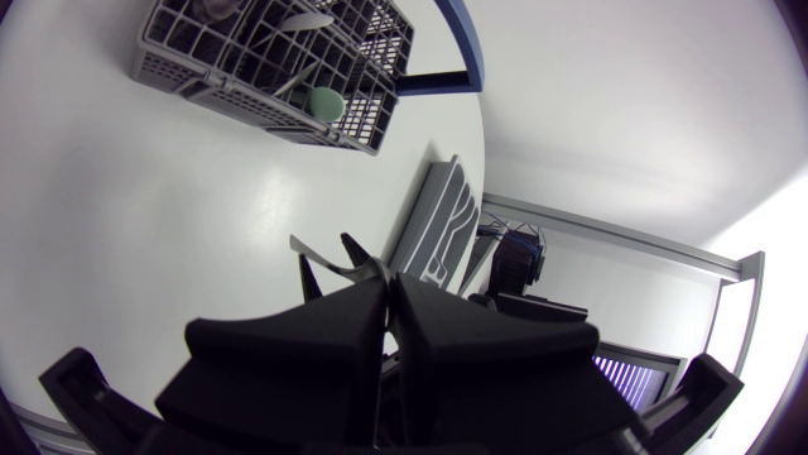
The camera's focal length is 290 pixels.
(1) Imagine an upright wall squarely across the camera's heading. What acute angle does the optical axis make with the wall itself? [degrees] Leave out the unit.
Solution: 61
